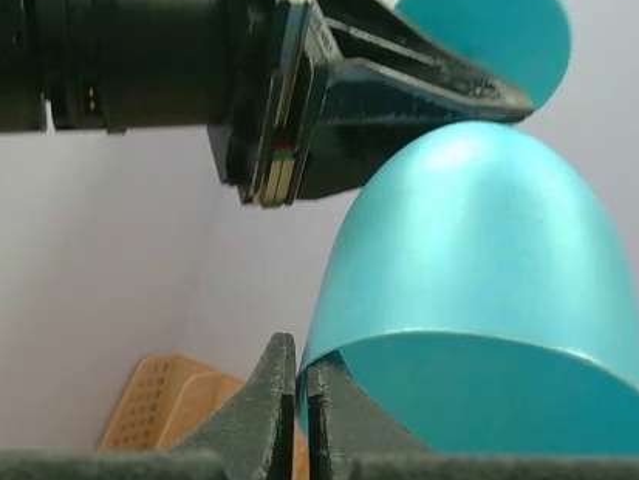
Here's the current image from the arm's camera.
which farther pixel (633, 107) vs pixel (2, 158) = pixel (633, 107)
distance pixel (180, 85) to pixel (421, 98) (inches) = 2.9
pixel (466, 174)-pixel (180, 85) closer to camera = pixel (466, 174)
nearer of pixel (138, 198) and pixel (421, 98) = pixel (421, 98)
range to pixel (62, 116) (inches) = 7.2
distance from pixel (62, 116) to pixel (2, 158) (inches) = 18.1
